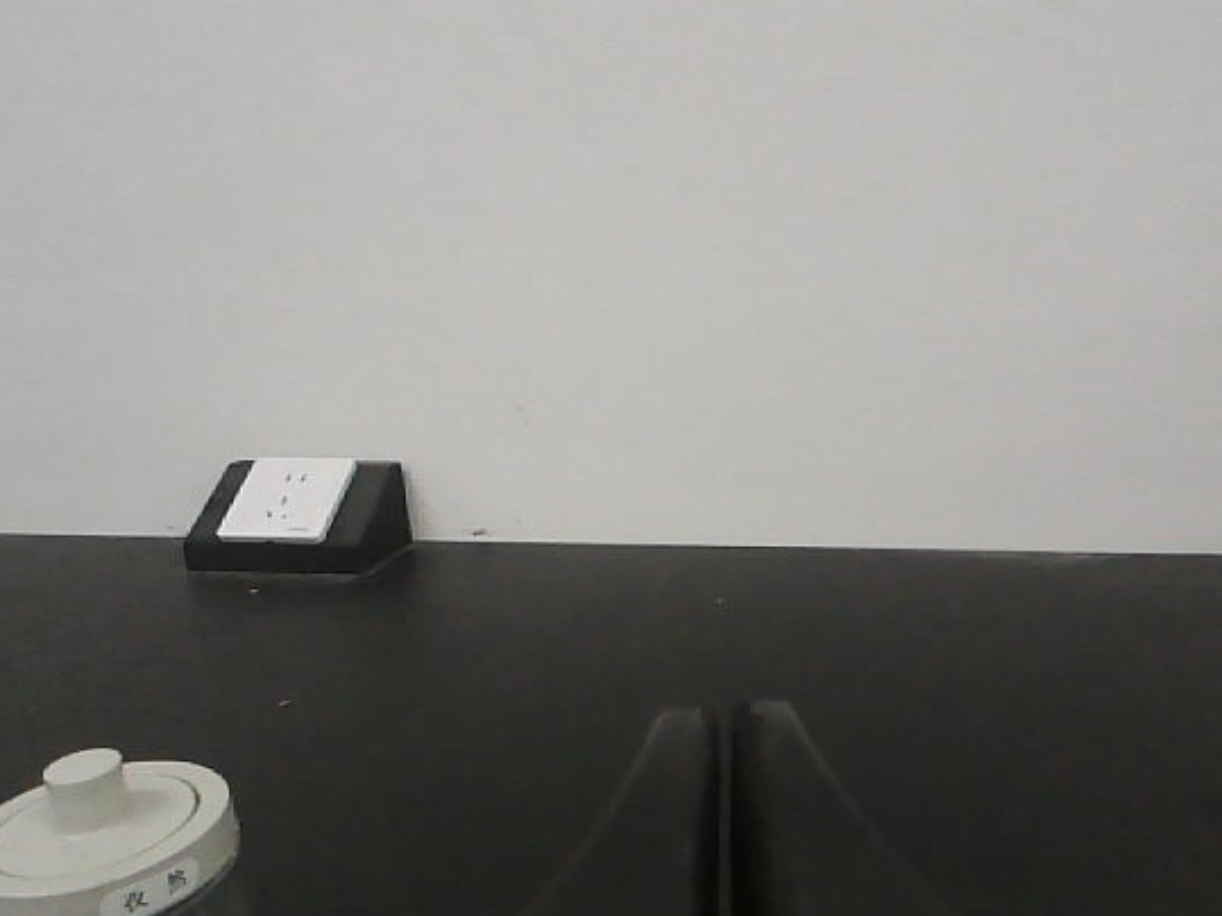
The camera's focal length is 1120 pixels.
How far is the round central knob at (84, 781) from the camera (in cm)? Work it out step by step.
Real size ≈ 2.5 cm
Edges: (79, 754), (94, 829)
Apparent size = √((94 - 79)² + (829 - 754)²) = 76 px
Depth = focal length · real size / apparent size = 1120 · 2.5 / 76 = 36.8 cm
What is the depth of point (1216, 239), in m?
0.782
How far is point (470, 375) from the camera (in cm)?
89.2
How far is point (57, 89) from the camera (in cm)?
87.1
